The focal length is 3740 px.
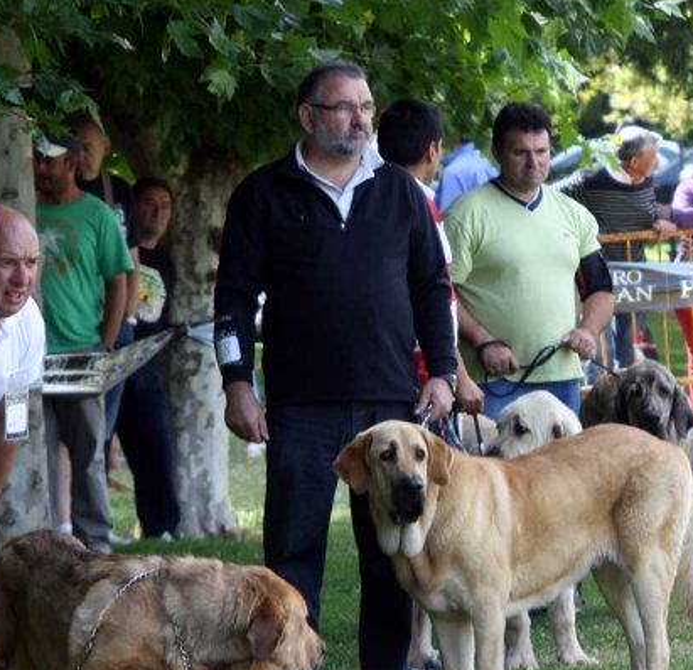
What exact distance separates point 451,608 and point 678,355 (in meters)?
38.0

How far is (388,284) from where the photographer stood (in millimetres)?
14356

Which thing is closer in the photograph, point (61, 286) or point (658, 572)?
point (658, 572)

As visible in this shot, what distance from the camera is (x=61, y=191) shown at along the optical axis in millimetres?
22517

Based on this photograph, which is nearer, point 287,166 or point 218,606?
point 218,606

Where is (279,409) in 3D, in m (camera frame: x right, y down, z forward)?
(-0.26, 0.29, 14.58)

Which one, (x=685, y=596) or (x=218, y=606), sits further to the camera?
(x=685, y=596)

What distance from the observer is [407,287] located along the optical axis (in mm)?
14622

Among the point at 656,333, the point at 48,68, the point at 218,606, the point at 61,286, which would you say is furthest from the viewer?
the point at 656,333

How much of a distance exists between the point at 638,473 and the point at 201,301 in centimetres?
1222

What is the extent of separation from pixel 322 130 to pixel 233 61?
8.59 ft

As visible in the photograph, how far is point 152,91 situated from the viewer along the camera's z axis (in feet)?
77.9

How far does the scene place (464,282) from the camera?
57.5ft

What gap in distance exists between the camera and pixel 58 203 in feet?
74.2

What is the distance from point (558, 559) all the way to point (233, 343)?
60.2 inches

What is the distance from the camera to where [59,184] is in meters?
22.4

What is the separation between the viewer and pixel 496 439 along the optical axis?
1729 cm

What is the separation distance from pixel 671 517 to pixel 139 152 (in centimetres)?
1244

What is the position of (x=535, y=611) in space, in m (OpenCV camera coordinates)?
(1.03, 1.51, 20.42)

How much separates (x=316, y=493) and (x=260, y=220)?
1100 mm

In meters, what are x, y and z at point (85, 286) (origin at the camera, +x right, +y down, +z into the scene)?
(-1.59, -0.30, 22.77)

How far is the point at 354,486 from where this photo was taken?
13.8m

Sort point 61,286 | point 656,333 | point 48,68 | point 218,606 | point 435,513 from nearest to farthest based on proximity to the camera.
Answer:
point 218,606, point 435,513, point 48,68, point 61,286, point 656,333
